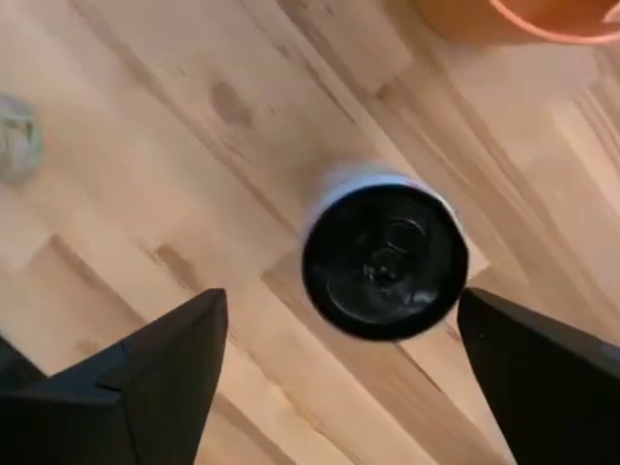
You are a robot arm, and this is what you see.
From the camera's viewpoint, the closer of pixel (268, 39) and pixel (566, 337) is pixel (566, 337).
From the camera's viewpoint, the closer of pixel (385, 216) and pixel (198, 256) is pixel (385, 216).
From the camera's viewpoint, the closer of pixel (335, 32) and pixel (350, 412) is pixel (335, 32).
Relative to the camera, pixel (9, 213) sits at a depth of 0.297 metres.
